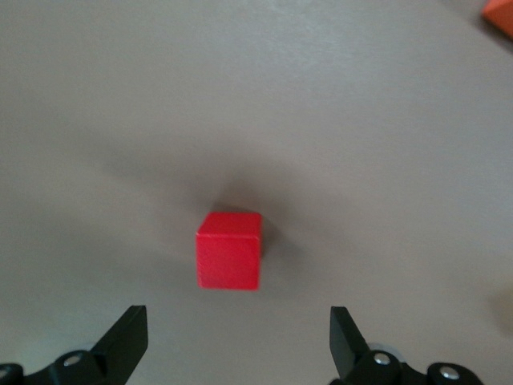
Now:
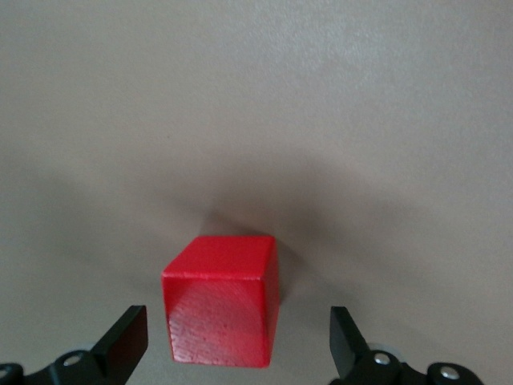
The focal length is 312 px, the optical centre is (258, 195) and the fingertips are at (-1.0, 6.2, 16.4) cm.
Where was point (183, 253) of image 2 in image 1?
[205, 221]
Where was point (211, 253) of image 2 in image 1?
[223, 222]
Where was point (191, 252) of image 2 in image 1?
[209, 221]
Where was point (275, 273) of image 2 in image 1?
[261, 236]
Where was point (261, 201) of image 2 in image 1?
[253, 191]
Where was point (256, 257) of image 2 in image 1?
[251, 225]
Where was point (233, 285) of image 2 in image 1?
[238, 241]
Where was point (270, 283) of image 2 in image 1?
[259, 241]
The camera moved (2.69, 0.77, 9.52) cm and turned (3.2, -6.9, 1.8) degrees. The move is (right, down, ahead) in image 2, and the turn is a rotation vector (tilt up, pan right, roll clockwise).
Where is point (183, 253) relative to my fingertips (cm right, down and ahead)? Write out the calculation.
In image 1: (205, 221)
Lens distortion: small
Without the rotation = (205, 221) rotated by (-3.2, 6.9, -1.8) degrees = (244, 239)
Shift in x = 244 − 183 = 61 px
Pixels from centre = 244 − 258 = -14 px
Depth = (focal length × move right − pixels from centre × move ahead) ÷ shift = (312 × 2.69 − (-14) × 9.52) ÷ 61 = (839.28 − (-133.28)) ÷ 61 = 972.56 ÷ 61 = 15.9 cm
Right of the camera = (x − centre x) × depth ÷ focal length = (183 − 258) × 15.9 ÷ 312 = -3.8 cm
Down from the camera = (y − centre y) × depth ÷ focal length = (253 − 195) × 15.9 ÷ 312 = 3.0 cm
Offset = (right, down, depth) − fingertips = (-3.8, 3.0, 15.9) − (-1.0, 6.2, 16.4) = (-2.8, -3.2, -0.5) cm
Between the fingers? no
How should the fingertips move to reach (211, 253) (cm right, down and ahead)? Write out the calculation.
In image 1: (223, 222)
Lens distortion: small
Without the rotation = (223, 222) rotated by (-3.2, 6.9, -1.8) degrees = (262, 240)
Shift in x = 262 − 211 = 51 px
Pixels from centre = 262 − 258 = 4 px
Depth = (focal length × move right − pixels from centre × move ahead) ÷ shift = (312 × 2.69 − 4 × 9.52) ÷ 51 = (839.28 − 38.08) ÷ 51 = 801.2 ÷ 51 = 15.7 cm
Right of the camera = (x − centre x) × depth ÷ focal length = (211 − 258) × 15.7 ÷ 312 = -2.4 cm
Down from the camera = (y − centre y) × depth ÷ focal length = (253 − 195) × 15.7 ÷ 312 = 2.9 cm
Offset = (right, down, depth) − fingertips = (-2.4, 2.9, 15.7) − (-1.0, 6.2, 16.4) = (-1.4, -3.3, -0.7) cm
Between the fingers? no
